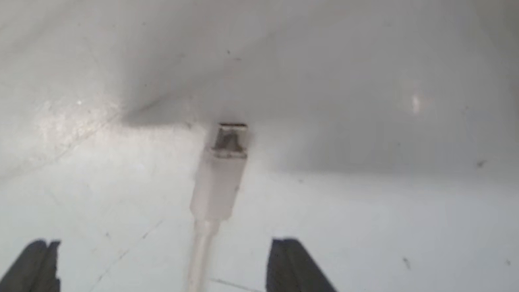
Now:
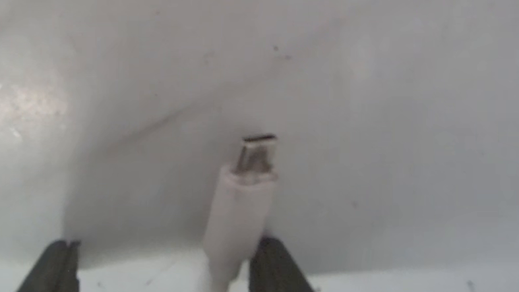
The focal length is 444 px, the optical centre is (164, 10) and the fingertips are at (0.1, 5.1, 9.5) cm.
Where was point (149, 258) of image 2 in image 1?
[144, 214]
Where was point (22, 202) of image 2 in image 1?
[53, 162]
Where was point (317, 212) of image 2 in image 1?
[275, 184]
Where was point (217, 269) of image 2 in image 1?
[201, 228]
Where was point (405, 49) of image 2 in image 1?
[326, 55]
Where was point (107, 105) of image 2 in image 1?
[111, 90]
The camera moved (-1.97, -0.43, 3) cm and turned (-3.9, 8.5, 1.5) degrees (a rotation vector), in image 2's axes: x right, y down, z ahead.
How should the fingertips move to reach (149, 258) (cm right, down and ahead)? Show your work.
In image 1: (144, 214)
Lens distortion: small
With the camera's turn undone = (144, 214) rotated by (3.9, -8.5, -1.5) degrees = (84, 183)
Shift in y = 183 − 258 = -75 px
Pixels from centre = 183 − 10 = 173 px
Depth = (focal length × move down − pixels from centre × move ahead) / shift = (444 × (-0.43) − 173 × 3) / (-75) = (-190.92 − 519) / (-75) = -709.92 / (-75) = 9.5 cm
Right of the camera ≈ -0.3 cm
Down from the camera ≈ 4.9 cm
Offset = (right, down, depth) − fingertips = (-0.3, 4.9, 9.5) − (0.1, 5.1, 9.5) = (-0.4, -0.2, 0.0) cm
Between the fingers? yes
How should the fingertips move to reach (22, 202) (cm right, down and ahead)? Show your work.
In image 1: (53, 162)
Lens distortion: small
With the camera's turn undone = (53, 162) rotated by (3.9, -8.5, -1.5) degrees = (-13, 139)
Shift in y = 139 − 202 = -63 px
Pixels from centre = 139 − 10 = 129 px
Depth = (focal length × move down − pixels from centre × move ahead) / shift = (444 × (-0.43) − 129 × 3) / (-63) = (-190.92 − 387) / (-63) = -577.92 / (-63) = 9.2 cm
Right of the camera ≈ -2.9 cm
Down from the camera ≈ 3.7 cm
Offset = (right, down, depth) − fingertips = (-2.9, 3.7, 9.2) − (0.1, 5.1, 9.5) = (-3.0, -1.4, -0.3) cm
Between the fingers? maybe
